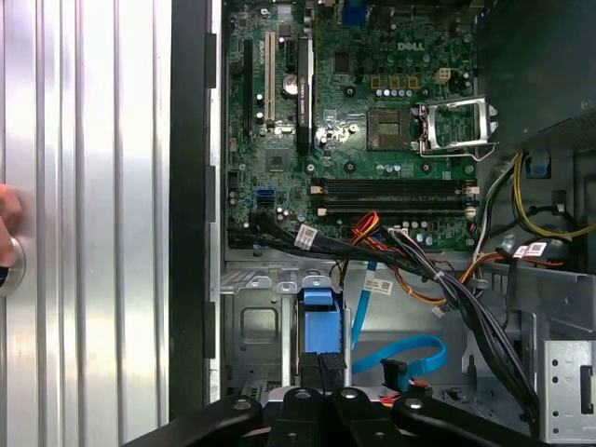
Checking the disk located at (317,316) against the point at (98,331), the one with less depth is the disk located at (317,316).
In terms of distance to the camera, between the motherboard located at (372,122) and the point at (536,413) the larger belongs to the motherboard located at (372,122).
The camera is separated from the point at (296,78) by 35.4 cm.
The camera's distance to the point at (390,301) comes out to 37.5 cm.
The range from the camera to the point at (95,82) is 37.4 cm.
From the viewpoint of this photo, the point at (579,207) is 36.8 cm away.
